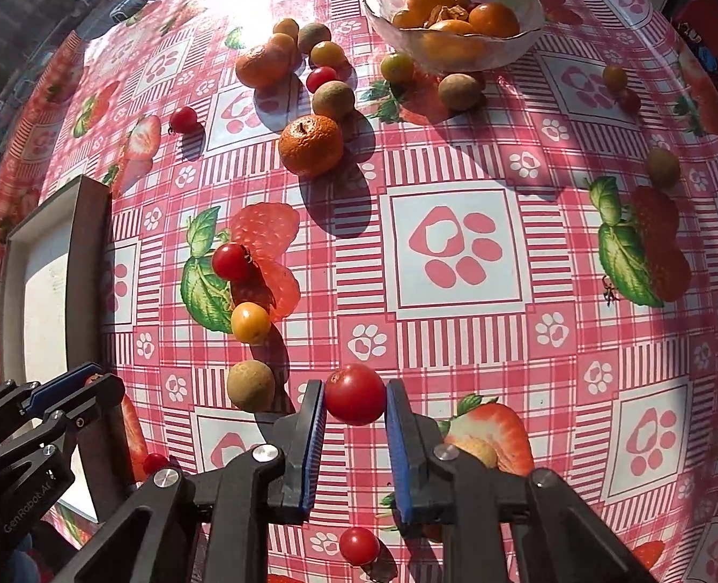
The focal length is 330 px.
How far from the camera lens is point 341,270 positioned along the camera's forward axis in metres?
0.17

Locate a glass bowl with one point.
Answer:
[528, 23]

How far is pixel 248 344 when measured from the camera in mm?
168

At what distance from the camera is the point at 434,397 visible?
0.16m

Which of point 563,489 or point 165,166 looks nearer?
point 563,489

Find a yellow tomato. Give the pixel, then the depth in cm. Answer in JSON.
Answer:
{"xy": [250, 323], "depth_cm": 16.3}

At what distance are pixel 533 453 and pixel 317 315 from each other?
0.14m

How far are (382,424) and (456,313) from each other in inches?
2.67

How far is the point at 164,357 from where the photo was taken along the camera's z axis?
18.9 cm

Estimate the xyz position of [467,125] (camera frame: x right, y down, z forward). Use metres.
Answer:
(0.066, -0.101, 0.175)

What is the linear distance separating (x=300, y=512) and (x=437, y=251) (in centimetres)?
13.8

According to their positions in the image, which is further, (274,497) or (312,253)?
(312,253)

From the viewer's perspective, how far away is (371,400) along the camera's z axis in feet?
0.35

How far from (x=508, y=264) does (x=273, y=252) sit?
129mm

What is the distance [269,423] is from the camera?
6.72 inches

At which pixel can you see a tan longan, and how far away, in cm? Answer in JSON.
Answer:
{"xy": [250, 385], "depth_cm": 15.1}

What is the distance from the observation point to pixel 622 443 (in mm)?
130

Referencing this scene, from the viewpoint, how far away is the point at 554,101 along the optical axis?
0.548ft

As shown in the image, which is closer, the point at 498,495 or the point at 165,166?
the point at 498,495

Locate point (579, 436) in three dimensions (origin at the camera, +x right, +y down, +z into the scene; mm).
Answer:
(121, 77, 138)
